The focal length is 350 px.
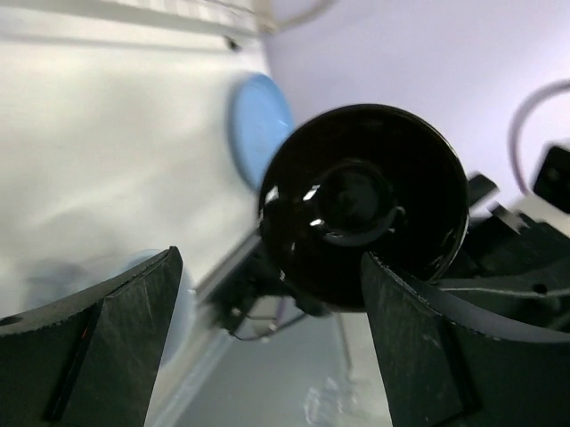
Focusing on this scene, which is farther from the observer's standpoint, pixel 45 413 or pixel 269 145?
pixel 269 145

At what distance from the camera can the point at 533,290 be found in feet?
0.631

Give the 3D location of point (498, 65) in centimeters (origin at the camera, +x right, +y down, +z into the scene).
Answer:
(34.0, -23.8, 54.5)

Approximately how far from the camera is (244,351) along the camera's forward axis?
50.1 cm

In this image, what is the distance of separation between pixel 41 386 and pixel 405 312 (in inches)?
3.34

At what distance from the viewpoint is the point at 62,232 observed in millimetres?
278

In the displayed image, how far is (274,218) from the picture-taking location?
0.620ft

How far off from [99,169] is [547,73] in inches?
25.00

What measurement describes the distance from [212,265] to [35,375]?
0.391m

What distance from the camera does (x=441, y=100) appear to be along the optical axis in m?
0.596

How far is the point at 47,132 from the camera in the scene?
0.890ft

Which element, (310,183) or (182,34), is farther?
(182,34)

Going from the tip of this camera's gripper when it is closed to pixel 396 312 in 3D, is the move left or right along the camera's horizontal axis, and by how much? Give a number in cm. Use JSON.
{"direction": "right", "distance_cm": 3.9}

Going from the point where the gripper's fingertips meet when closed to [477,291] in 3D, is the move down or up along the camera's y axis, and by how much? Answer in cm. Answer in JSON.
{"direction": "down", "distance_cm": 2.3}

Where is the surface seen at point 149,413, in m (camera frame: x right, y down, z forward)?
(-0.133, 0.196, 0.342)

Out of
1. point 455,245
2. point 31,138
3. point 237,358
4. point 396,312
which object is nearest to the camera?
point 396,312

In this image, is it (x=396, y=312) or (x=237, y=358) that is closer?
(x=396, y=312)

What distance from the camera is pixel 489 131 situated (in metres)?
0.589

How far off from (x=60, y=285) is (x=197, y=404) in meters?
0.225

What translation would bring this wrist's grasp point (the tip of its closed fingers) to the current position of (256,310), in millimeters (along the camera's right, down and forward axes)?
(-35, 128, 390)

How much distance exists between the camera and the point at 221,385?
44.8 centimetres

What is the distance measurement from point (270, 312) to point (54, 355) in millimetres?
523

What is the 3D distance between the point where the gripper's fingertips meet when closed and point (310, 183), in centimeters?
6.2

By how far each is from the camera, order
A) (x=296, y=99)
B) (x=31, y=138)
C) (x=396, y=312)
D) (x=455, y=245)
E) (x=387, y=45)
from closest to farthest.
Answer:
1. (x=396, y=312)
2. (x=455, y=245)
3. (x=31, y=138)
4. (x=387, y=45)
5. (x=296, y=99)

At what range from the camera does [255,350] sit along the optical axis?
1.736 feet

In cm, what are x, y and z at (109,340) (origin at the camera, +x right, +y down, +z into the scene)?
(-4.5, 3.3, 9.0)

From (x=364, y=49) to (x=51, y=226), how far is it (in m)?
0.554
